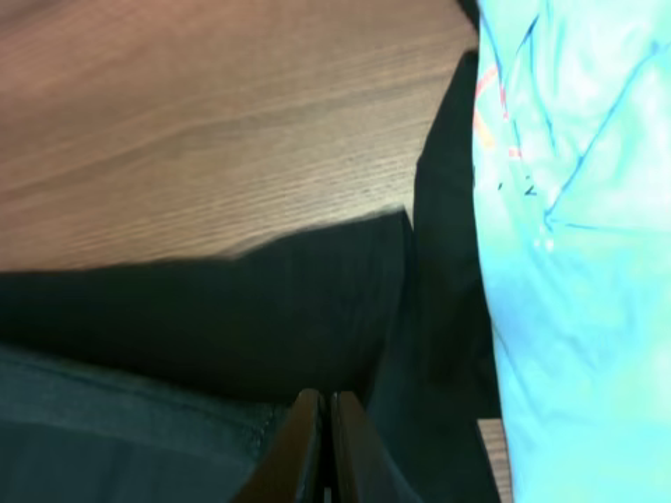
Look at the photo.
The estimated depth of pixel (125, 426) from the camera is 33 centimetres.
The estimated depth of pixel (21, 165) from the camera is 40 centimetres.
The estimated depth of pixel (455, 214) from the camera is 32 centimetres.
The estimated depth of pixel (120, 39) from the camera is 39 centimetres.
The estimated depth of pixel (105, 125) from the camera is 39 centimetres.
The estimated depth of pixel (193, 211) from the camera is 37 centimetres.
